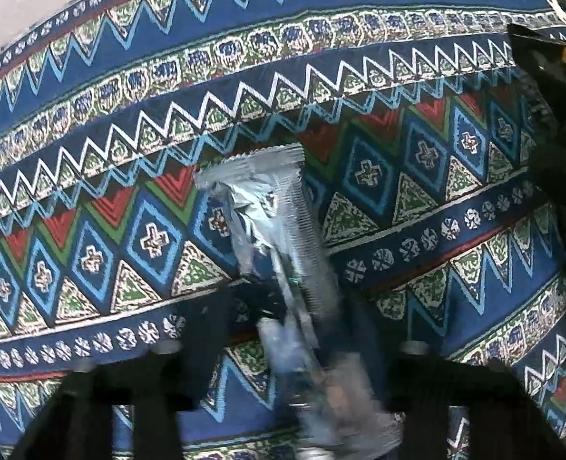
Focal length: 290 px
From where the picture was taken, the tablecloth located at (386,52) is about 0.127 m away.
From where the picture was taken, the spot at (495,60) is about 0.129 m away.
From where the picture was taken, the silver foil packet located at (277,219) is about 0.094 m away.
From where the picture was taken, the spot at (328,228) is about 0.121 m away.
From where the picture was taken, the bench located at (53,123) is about 0.119 m away.
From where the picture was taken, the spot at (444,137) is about 0.125 m away.
